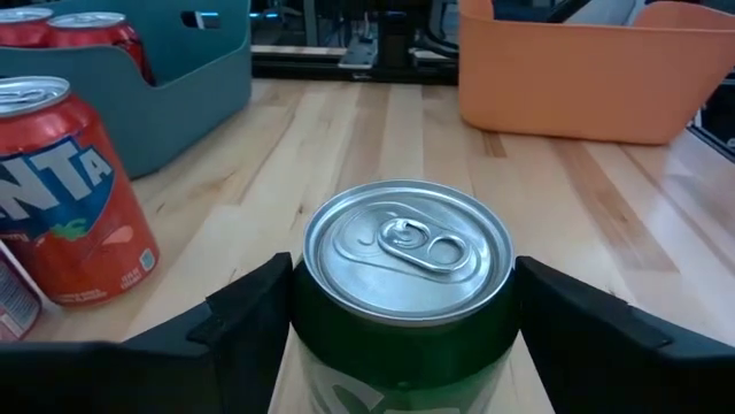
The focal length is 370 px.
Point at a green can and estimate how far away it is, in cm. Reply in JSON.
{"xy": [407, 321], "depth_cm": 8.1}
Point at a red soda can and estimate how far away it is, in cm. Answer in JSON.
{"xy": [24, 28], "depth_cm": 27.6}
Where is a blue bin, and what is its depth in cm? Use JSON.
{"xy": [159, 116], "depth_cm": 29.8}
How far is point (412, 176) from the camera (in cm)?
29.9
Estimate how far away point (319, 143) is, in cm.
33.9
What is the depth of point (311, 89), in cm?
43.2
